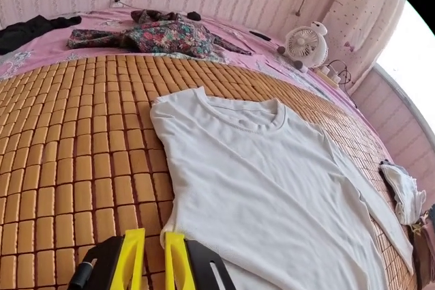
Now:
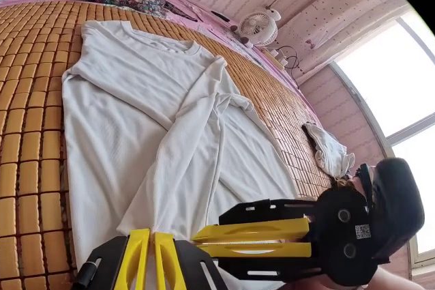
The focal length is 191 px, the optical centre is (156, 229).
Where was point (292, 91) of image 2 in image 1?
[355, 115]
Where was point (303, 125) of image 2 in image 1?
[379, 169]
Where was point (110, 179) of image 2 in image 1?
out of view
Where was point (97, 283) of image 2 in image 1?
on the gripper
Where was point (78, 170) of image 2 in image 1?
out of view
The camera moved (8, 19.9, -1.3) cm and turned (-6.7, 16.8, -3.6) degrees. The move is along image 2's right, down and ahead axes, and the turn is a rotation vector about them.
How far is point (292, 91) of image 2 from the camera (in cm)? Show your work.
Same point in image 1: (355, 115)
Lens distortion: too large to triangulate
Depth ≈ 73.9 cm
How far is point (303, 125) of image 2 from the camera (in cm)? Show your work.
Same point in image 1: (379, 169)
Lens distortion: too large to triangulate
Depth ≈ 57.3 cm
